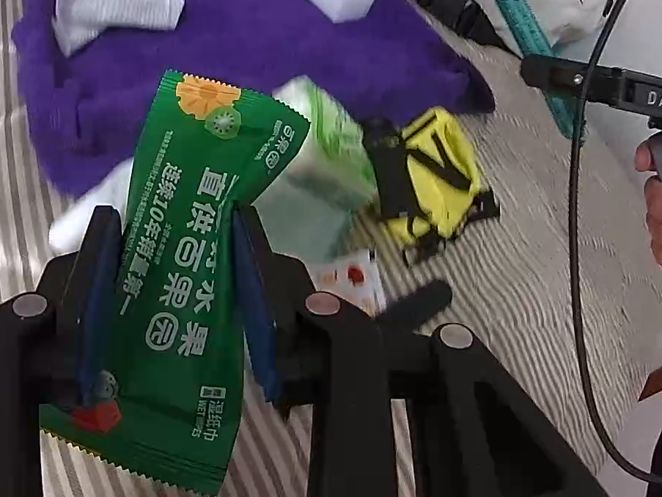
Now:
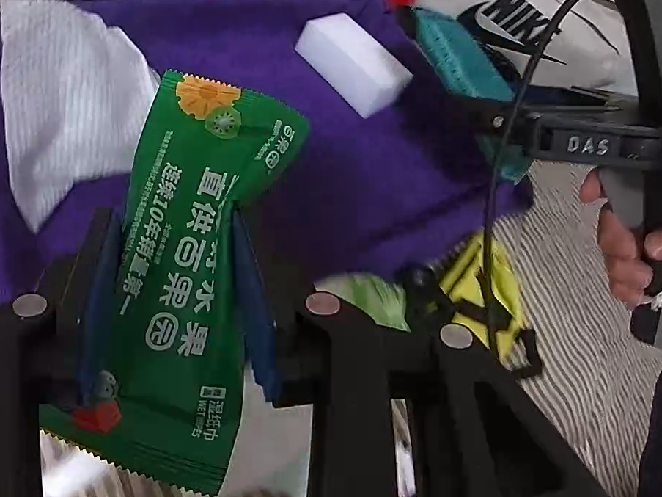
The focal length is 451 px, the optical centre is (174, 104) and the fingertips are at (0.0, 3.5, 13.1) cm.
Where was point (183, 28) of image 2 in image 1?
out of view
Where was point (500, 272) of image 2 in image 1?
[454, 138]
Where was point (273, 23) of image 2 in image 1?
out of view
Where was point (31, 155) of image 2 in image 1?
[70, 1]
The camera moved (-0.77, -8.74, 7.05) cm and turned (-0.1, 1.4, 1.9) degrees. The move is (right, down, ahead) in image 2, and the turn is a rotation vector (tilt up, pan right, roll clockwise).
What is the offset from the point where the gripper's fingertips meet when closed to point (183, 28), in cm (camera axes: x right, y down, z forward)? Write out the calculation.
Match in image 1: out of view, so can't triangulate
Depth ≈ 31.0 cm
Right of the camera = (x - centre x) × depth / focal length = (183 - 174) × 31.0 / 451 = 0.6 cm
Down from the camera = (y - centre y) × depth / focal length = (28 - 104) × 31.0 / 451 = -5.2 cm
Offset = (right, down, depth) - fingertips = (0.6, -5.2, 31.0) - (0.0, 3.5, 13.1) = (0.6, -8.7, 17.9) cm
Between the fingers? no
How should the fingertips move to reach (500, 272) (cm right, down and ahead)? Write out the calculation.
Match in image 1: (454, 138)
Lens distortion: too large to triangulate
Depth ≈ 21.3 cm
Right of the camera ≈ 20.4 cm
Down from the camera ≈ 10.5 cm
Offset = (right, down, depth) - fingertips = (20.4, 10.5, 21.3) - (0.0, 3.5, 13.1) = (20.4, 7.0, 8.2) cm
Between the fingers? no
